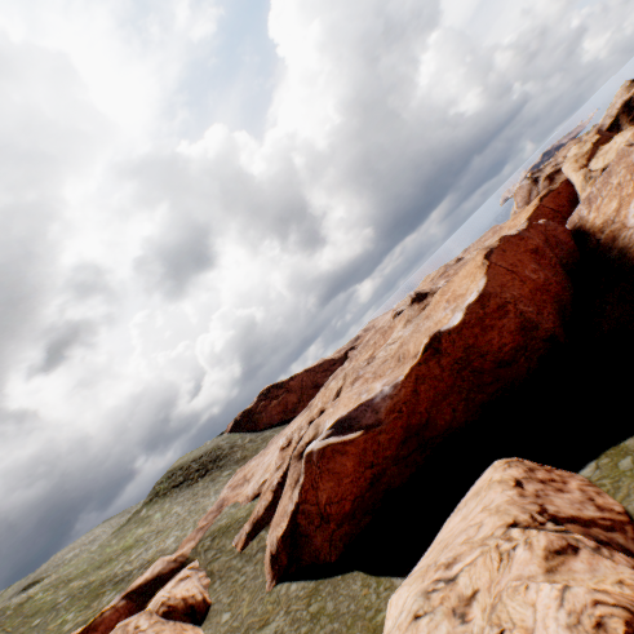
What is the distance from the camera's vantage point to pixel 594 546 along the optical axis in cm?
1275

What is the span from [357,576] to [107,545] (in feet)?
154

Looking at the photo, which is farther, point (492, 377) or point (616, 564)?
point (492, 377)

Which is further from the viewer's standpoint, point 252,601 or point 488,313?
point 488,313

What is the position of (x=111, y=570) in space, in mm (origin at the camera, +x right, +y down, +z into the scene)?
(-20854, 25487, 41707)

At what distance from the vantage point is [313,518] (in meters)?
25.4

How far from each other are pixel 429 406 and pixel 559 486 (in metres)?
9.98

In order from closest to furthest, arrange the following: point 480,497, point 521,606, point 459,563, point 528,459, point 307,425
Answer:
point 521,606 < point 459,563 < point 480,497 < point 528,459 < point 307,425

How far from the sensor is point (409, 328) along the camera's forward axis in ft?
134

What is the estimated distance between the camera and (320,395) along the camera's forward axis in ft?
135

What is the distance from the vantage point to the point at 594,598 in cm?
981

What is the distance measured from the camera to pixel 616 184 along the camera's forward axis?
40.7 metres

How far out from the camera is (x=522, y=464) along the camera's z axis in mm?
20146

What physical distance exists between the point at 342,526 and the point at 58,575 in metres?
47.8

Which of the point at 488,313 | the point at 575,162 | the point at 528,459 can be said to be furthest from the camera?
the point at 575,162

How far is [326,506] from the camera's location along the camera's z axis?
2456cm

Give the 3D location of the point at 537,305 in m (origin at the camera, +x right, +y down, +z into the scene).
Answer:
(16.08, -0.93, 31.91)

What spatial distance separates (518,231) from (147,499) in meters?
60.9

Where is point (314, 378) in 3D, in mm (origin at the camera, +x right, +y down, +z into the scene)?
(-751, 10931, 74656)

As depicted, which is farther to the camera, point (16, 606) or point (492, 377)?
point (16, 606)

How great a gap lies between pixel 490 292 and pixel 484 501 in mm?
15474

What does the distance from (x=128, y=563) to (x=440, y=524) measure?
34.3m

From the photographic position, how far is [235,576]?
93.3 ft
